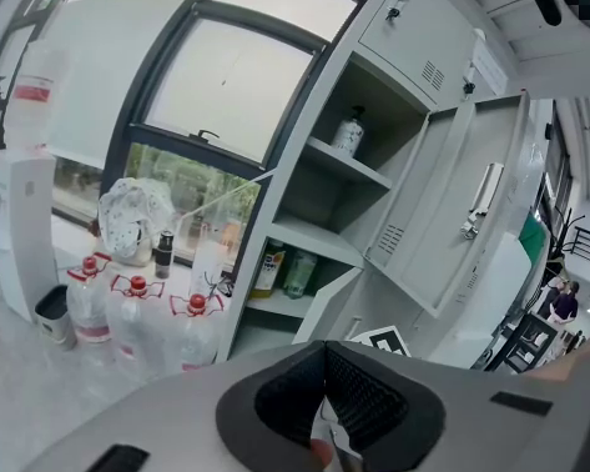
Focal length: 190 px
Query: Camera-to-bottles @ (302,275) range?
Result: 0.574 m
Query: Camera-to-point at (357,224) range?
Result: 0.565 m
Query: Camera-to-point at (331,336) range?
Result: 0.506 m
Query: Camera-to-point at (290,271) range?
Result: 0.588 m
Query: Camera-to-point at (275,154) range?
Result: 0.987 m
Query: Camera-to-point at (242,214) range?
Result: 1.088 m
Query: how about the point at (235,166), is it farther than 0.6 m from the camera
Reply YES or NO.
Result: YES
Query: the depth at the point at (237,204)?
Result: 1.074 m
